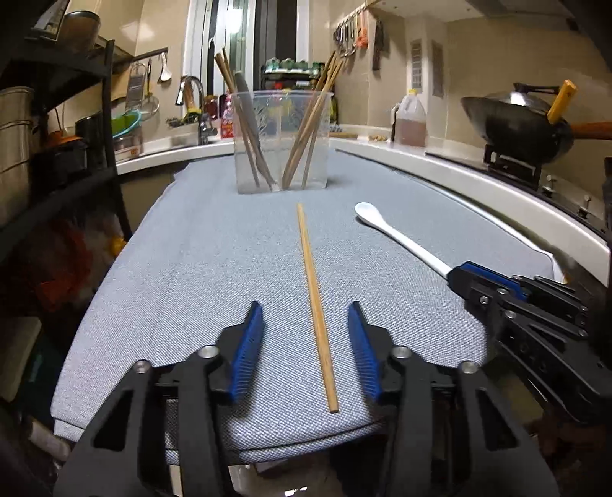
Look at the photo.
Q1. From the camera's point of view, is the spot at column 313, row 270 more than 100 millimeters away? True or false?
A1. true

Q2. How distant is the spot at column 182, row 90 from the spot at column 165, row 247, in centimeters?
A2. 97 centimeters

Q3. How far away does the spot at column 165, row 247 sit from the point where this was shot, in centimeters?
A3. 20 centimeters

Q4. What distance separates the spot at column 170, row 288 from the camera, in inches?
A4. 6 inches

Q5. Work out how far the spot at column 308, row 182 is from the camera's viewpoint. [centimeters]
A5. 36 centimeters

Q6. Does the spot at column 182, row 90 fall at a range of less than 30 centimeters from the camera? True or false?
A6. false

